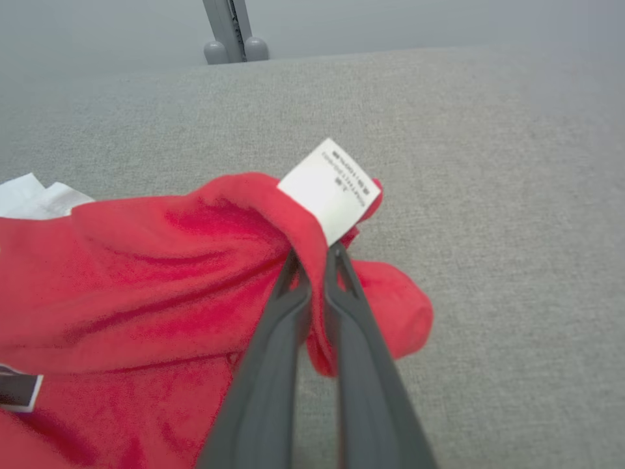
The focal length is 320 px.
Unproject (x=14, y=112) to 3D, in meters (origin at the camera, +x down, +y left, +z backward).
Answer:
(-0.111, 0.270, -0.282)

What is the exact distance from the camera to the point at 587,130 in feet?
0.710

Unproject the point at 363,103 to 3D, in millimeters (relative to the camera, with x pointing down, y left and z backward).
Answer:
(-101, -39, -243)

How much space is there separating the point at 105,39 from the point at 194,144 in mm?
477

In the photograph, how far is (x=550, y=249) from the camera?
0.553ft

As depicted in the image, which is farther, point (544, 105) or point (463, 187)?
point (544, 105)

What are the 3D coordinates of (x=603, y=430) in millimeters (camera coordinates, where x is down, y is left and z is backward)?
(84, -125, -127)

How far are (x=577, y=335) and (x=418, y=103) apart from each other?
18.1 centimetres

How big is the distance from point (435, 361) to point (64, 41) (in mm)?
722

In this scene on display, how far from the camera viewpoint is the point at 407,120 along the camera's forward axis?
228 millimetres

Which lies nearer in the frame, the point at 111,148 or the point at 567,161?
the point at 567,161

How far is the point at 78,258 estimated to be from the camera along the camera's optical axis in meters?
0.140

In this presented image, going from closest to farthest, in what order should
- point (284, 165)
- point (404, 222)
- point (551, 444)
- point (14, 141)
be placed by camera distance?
point (551, 444)
point (404, 222)
point (284, 165)
point (14, 141)

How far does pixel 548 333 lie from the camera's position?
147 millimetres

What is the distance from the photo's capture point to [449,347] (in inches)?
5.78

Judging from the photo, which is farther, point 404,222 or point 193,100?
point 193,100

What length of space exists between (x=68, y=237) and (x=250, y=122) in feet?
0.467

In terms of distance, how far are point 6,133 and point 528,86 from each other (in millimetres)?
432

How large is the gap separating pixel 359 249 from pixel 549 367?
0.341 feet

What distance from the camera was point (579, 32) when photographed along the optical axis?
0.508m

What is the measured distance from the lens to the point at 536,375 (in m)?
0.139

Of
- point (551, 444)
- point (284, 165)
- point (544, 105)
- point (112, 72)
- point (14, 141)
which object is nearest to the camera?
point (551, 444)

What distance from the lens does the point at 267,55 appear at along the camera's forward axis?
1.832 ft
